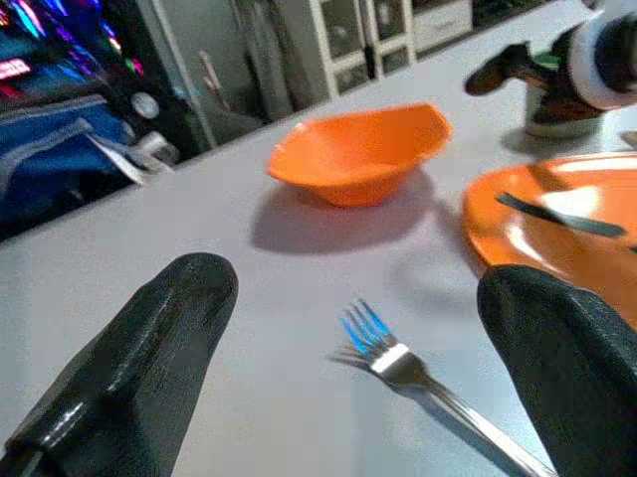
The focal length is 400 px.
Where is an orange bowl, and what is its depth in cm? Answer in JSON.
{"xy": [354, 158], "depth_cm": 48.7}
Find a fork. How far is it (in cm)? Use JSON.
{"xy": [376, 352], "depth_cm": 25.8}
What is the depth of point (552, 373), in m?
0.073
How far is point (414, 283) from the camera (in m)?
0.304
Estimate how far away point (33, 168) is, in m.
0.592
